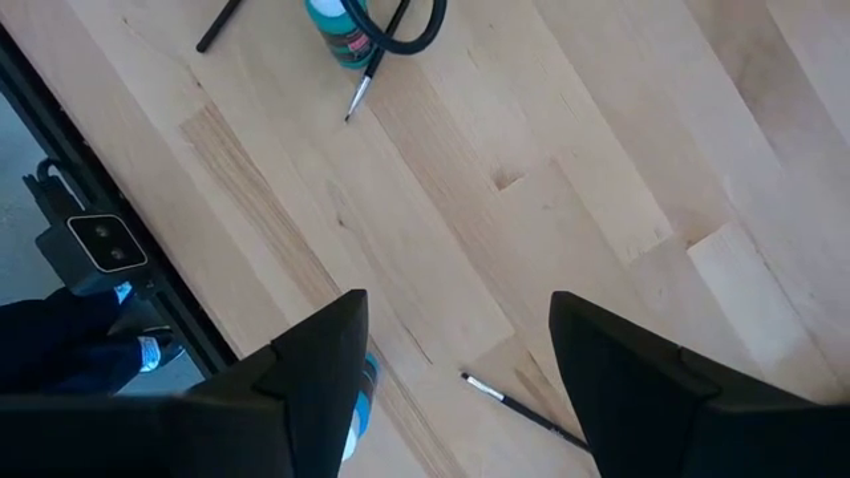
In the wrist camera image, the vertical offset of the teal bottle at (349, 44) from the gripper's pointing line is 7.3 cm up.
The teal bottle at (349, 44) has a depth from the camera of 27.0 cm.
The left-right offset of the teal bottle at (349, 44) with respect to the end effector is 5.7 cm to the left.
